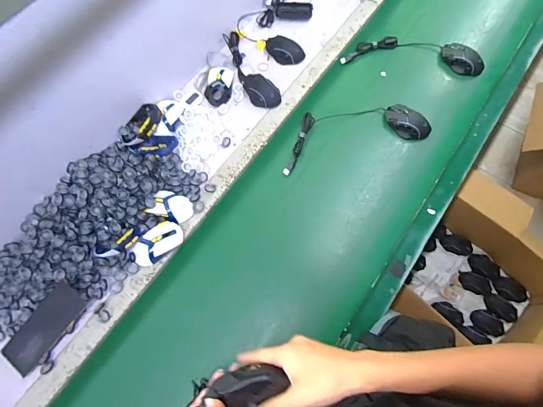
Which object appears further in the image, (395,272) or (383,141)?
(383,141)

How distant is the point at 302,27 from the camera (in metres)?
0.938

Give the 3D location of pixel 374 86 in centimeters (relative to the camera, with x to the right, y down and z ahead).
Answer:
(27.6, -31.2, 84.6)

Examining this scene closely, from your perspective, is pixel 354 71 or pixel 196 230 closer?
pixel 196 230

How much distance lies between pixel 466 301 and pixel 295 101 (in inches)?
37.39

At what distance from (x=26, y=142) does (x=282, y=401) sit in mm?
677

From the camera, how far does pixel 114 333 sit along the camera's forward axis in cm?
69.9

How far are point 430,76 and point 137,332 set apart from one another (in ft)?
3.130

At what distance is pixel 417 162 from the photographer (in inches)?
30.32

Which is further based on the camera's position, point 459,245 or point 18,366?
point 459,245

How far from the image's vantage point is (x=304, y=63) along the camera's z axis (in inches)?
35.30

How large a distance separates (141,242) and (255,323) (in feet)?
1.005

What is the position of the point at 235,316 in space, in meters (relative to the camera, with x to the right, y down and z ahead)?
(-0.078, 0.254, 0.735)

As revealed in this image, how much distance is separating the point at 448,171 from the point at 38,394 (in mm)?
980

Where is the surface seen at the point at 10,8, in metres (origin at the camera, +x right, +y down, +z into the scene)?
(-0.407, -0.305, 0.535)

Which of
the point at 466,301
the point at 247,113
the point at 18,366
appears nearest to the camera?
the point at 18,366

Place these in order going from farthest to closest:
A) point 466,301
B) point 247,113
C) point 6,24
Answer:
point 466,301
point 247,113
point 6,24

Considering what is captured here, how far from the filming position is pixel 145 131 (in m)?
0.798

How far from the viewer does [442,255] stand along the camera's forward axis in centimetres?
119.1

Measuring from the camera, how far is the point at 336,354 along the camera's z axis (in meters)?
0.362

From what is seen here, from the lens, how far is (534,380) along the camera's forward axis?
0.308m

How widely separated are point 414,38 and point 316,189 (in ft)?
1.799

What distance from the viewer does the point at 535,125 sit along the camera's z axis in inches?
49.32
